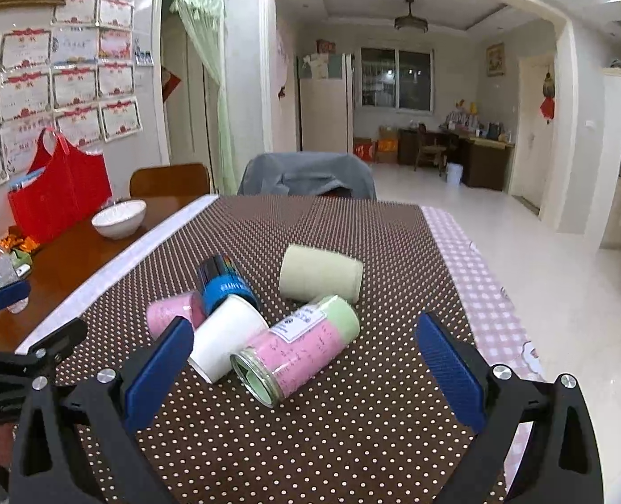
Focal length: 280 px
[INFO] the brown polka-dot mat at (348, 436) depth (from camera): 216 millimeters.
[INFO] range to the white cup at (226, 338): 261 millimeters.
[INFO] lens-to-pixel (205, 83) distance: 1939 millimeters.
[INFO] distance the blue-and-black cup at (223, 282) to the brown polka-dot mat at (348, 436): 228 millimeters.
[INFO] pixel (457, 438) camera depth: 194 millimeters.
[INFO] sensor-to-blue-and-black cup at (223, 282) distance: 329 millimeters.
